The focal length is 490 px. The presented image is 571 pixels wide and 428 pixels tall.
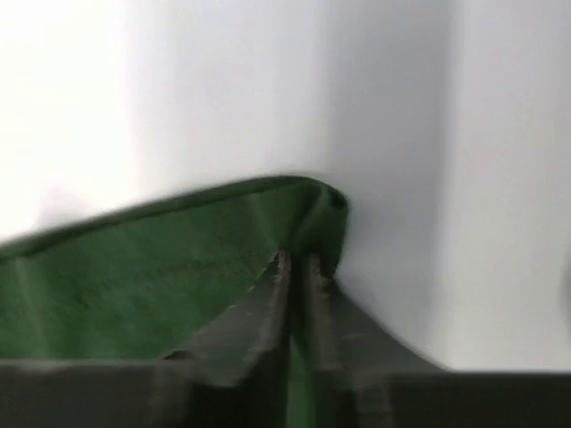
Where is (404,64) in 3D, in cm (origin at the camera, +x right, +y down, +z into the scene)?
(3.9, -4.9, 15.6)

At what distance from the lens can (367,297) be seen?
171 millimetres

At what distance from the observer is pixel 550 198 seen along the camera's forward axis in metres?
0.151

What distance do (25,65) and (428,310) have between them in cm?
18.1

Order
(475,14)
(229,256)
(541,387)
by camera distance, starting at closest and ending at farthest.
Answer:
1. (541,387)
2. (475,14)
3. (229,256)

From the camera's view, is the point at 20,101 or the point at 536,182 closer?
the point at 536,182

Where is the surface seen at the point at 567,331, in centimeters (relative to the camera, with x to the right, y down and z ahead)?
(9.4, 3.9, 15.5)

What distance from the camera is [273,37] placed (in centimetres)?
16.6

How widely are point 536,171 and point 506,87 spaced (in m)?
0.028

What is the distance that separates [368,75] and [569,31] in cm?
6.0

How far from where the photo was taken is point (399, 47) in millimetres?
156

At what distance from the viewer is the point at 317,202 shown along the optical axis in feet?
0.553

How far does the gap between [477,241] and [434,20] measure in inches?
2.85

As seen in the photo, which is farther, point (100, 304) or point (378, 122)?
point (100, 304)

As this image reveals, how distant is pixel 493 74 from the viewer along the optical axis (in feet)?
0.491

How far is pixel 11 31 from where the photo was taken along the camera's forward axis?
194 millimetres

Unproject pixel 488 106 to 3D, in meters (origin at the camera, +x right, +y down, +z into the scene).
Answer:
(0.064, -0.035, 0.152)

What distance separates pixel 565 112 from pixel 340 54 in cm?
7.3

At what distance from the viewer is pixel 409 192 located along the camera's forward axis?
0.163 meters

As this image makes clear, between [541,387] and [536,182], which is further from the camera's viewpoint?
[536,182]

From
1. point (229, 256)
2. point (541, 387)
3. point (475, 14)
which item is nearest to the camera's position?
point (541, 387)

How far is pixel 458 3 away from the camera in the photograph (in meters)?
0.149
